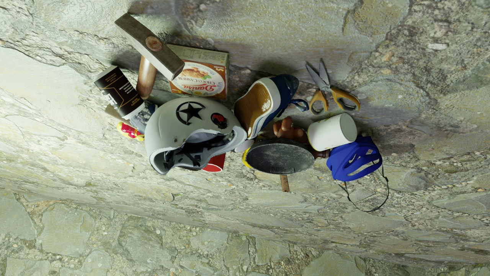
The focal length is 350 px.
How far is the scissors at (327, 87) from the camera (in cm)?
83.7
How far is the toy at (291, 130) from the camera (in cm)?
103.4
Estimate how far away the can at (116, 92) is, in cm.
89.7
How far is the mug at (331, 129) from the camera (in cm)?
95.5
